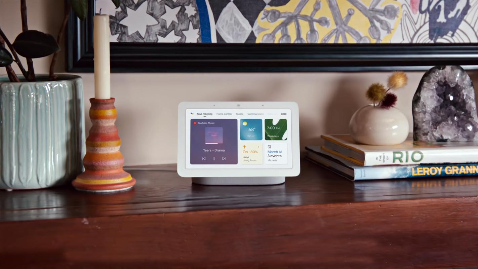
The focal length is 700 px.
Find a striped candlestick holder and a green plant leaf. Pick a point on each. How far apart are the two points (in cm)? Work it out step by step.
Striped candlestick holder: pixel (104, 152), depth ≈ 102.0 cm
Green plant leaf: pixel (35, 44), depth ≈ 99.2 cm
Gap across the image ≈ 17.9 cm
Depth gap = 102.0 - 99.2 = 2.8 cm
Distance = √(gap across the image² + depth gap²) = √(17.9² + 2.8²) = 18.1 cm
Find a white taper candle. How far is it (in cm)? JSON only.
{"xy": [101, 55], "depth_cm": 100.9}
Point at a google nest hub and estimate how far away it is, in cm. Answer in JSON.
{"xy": [238, 142], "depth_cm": 105.8}
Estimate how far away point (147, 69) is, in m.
1.163
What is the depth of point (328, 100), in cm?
125.7
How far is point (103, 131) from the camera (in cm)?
102.4
